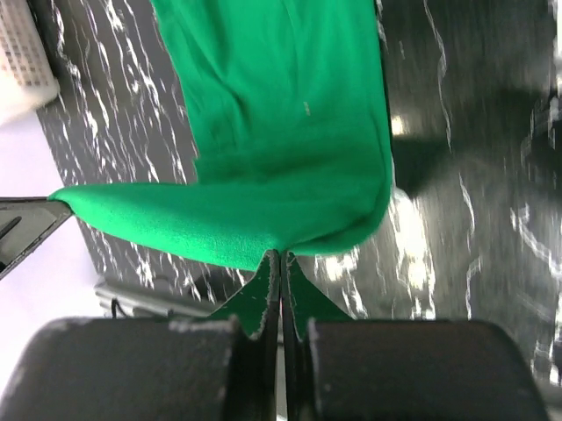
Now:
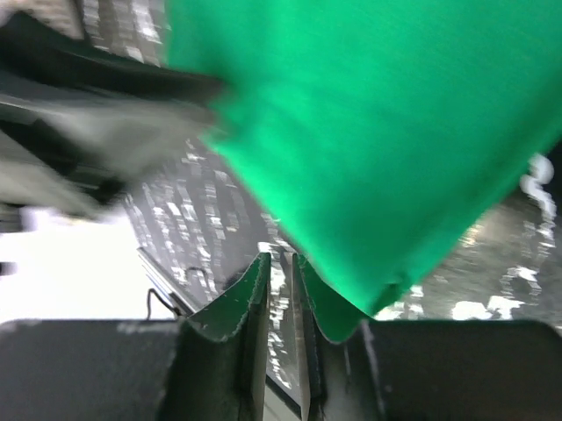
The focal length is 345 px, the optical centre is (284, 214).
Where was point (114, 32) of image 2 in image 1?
[84, 42]
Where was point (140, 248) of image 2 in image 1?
[98, 281]
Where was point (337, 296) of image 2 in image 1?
on the gripper
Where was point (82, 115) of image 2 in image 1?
out of view
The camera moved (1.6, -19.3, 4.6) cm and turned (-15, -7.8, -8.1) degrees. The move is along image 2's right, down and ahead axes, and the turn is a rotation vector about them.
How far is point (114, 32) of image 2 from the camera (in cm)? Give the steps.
Match in image 1: (84, 42)
Lens distortion: small
Without the rotation = (84, 42) rotated by (15, 7.8, 8.1) degrees = (146, -102)
Shift in y = -102 − 32 = -134 px
Pixels from centre = -102 − 214 = -316 px
Depth = (focal length × move down − pixels from centre × move ahead) ÷ shift = (345 × (-19.3) − (-316) × 4.6) ÷ (-134) = (-6658.5 − (-1453.6)) ÷ (-134) = -5204.9 ÷ (-134) = 38.8 cm
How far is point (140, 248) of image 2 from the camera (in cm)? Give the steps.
Match in image 1: (98, 281)
Lens distortion: small
Without the rotation = (98, 281) rotated by (15, 7.8, 8.1) degrees = (155, 167)
Shift in y = 167 − 248 = -81 px
Pixels from centre = 167 − 214 = -47 px
Depth = (focal length × move down − pixels from centre × move ahead) ÷ shift = (345 × (-19.3) − (-47) × 4.6) ÷ (-81) = (-6658.5 − (-216.2)) ÷ (-81) = -6442.3 ÷ (-81) = 79.5 cm
